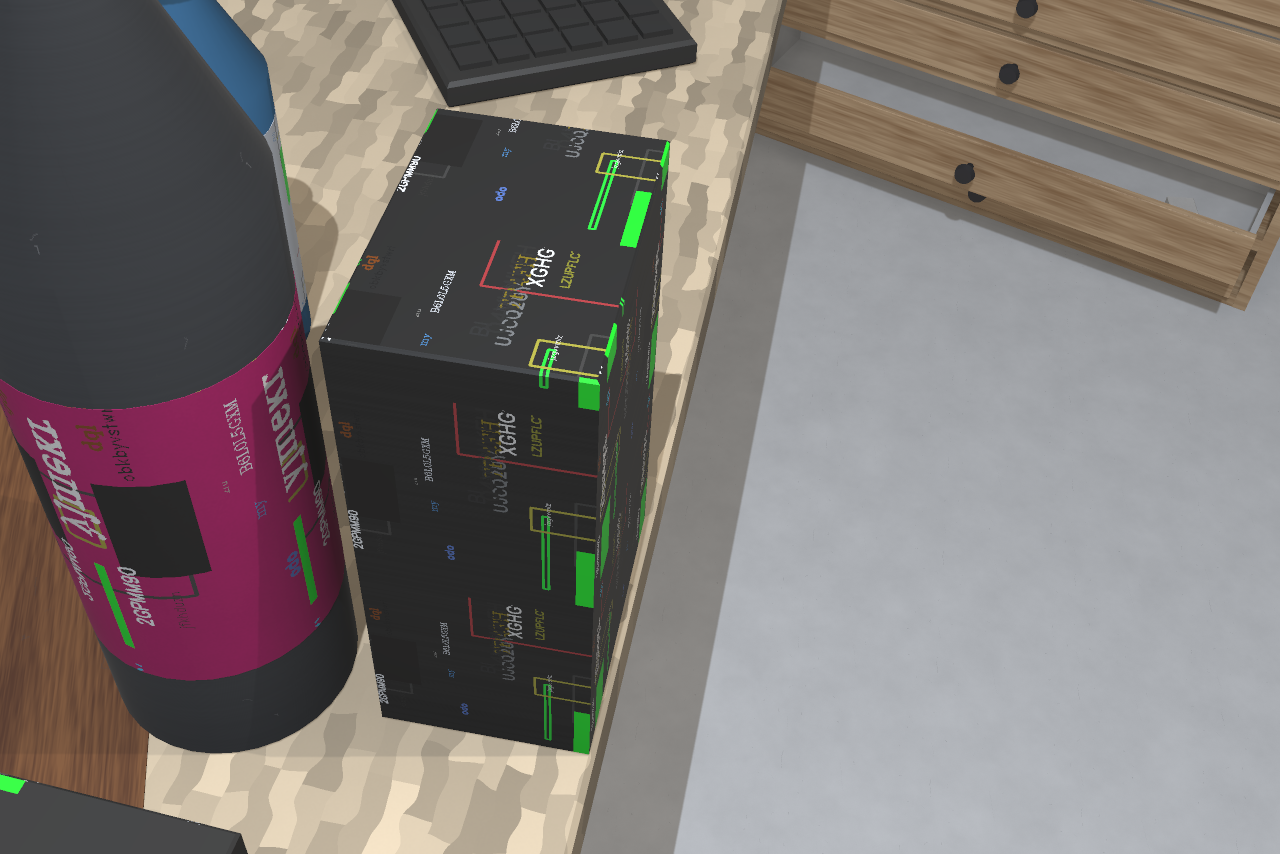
> Is the spot at (110, 32) further away from the camera than the spot at (487, 547)? Format: JSON
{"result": false}
> Find the depth of the spot at (373, 576). [millimetres] Format: JSON
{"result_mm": 384}
> What's the depth of the box near (501, 420) in this frame, in millimetres? Format: JSON
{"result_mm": 329}
> Which of these two is further from the camera: the spot at (972, 429), the spot at (627, 537)? Format: JSON
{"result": "spot at (972, 429)"}
> Tell me the distance from the camera to the spot at (1014, 527). [millimetres] Format: JSON
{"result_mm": 1651}
